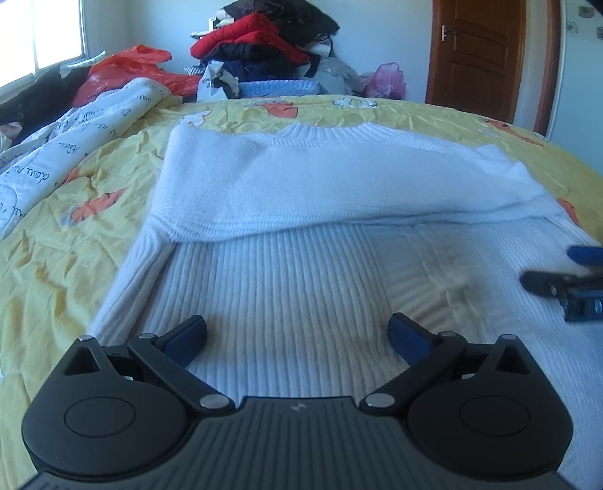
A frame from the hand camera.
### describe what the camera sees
A white knit garment is laid out and partly folded on a bed with a yellow patterned cover, with a black gripper in front, a pile of clothes and bags behind, and a brown door in the background.

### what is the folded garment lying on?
It's lying on a bed with a yellow patterned cover.

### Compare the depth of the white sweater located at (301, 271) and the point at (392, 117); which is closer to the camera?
white sweater located at (301, 271)

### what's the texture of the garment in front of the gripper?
It's a ribbed knit with vertical ridges.

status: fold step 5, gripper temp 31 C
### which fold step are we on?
step 5

